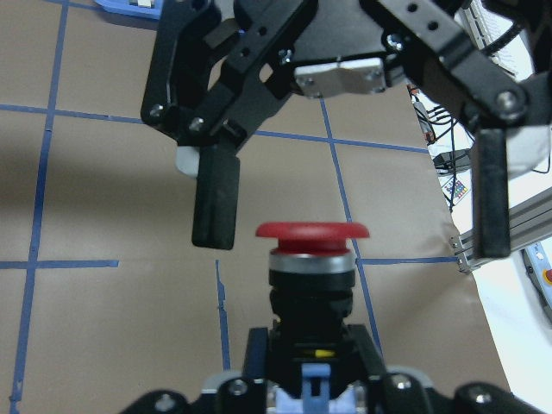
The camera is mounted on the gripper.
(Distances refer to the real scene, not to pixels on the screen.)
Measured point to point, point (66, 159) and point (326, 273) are 55.1 cm apart.
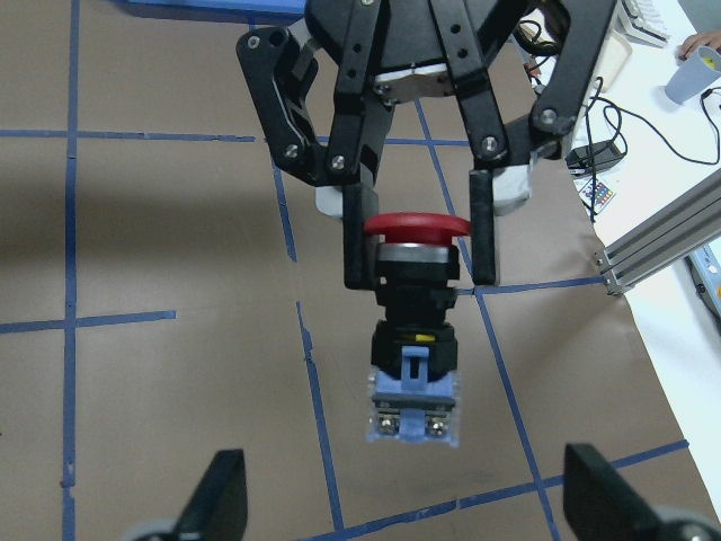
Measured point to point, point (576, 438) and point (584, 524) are 55.9 cm apart.
